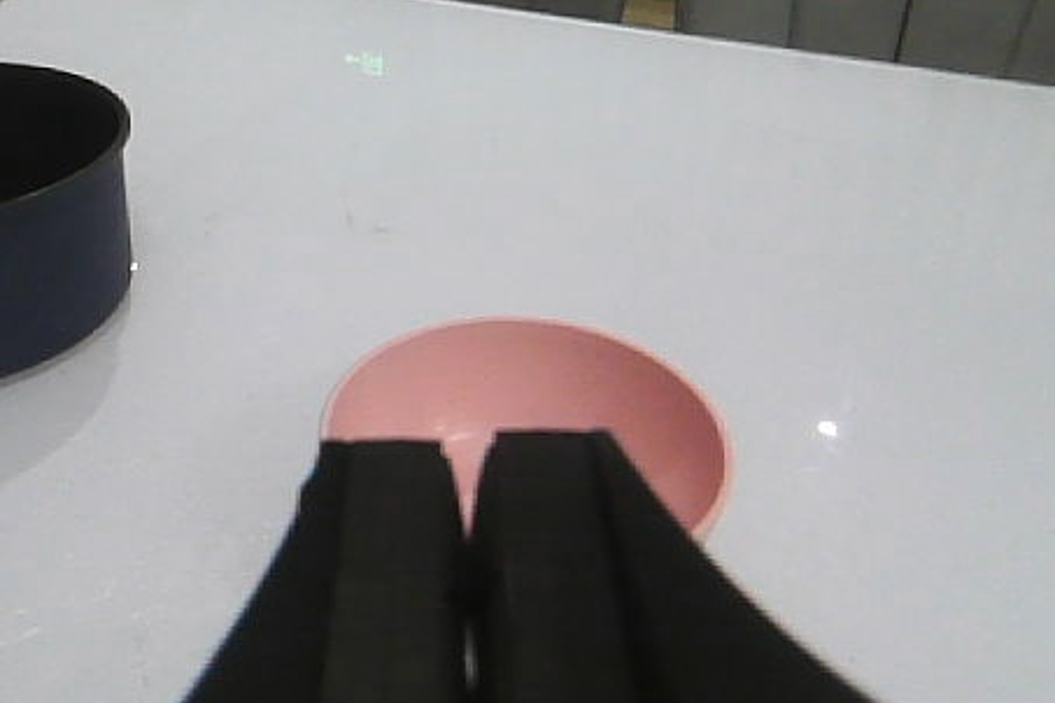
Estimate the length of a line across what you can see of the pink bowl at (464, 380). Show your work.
Real size ≈ 13.2 cm
Opposite edges: (330, 403), (725, 436)
Size in the image = √((725 − 330)² + (436 − 403)²) = 396 px
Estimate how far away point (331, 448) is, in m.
0.11
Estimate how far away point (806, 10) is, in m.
1.28
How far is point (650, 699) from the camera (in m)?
0.07
